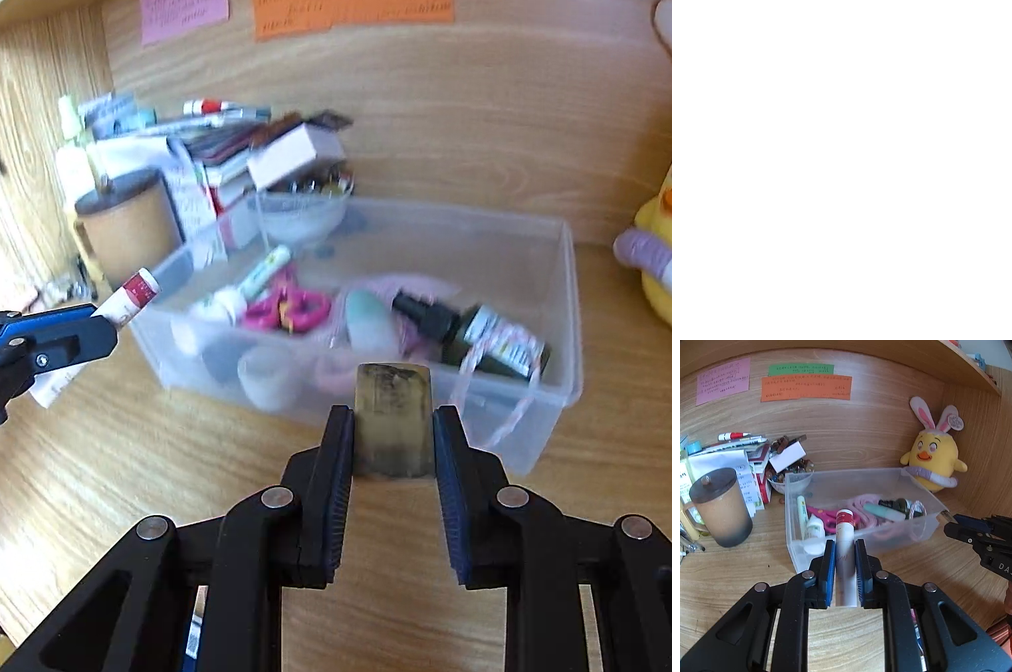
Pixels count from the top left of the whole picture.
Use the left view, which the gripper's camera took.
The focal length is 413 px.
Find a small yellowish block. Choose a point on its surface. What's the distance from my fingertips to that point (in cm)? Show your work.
Where the fingertips would meet: pixel (392, 432), depth ≈ 12.9 cm
Small yellowish block: pixel (391, 408), depth ≈ 11.6 cm
Ahead = object depth - fingertip depth = 11.6 - 12.9 = -1.3 cm
Right of the fingertips ≈ 0.0 cm
Down from the fingertips ≈ -1.1 cm
Total distance = √(ahead² + right² + down²) = √((-1.3)² + 0.0² + (-1.1)²) = 1.7 cm
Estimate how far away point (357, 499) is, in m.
0.199
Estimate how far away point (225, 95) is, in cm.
40.0
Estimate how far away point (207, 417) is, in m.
0.245
